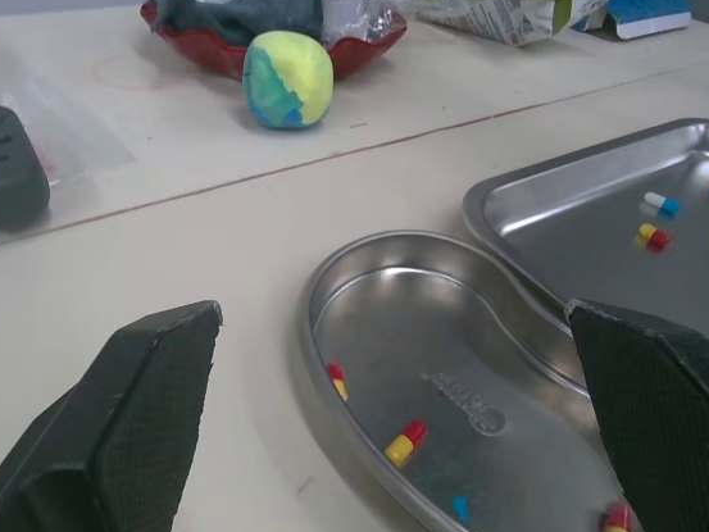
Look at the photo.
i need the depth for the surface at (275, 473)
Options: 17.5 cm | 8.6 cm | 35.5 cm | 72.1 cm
17.5 cm
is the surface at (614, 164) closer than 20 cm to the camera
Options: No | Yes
No
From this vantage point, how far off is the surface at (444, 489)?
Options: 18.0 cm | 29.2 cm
18.0 cm
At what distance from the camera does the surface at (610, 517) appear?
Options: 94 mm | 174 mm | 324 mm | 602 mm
174 mm
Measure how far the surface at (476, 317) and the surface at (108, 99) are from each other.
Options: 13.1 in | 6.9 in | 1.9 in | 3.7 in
13.1 in
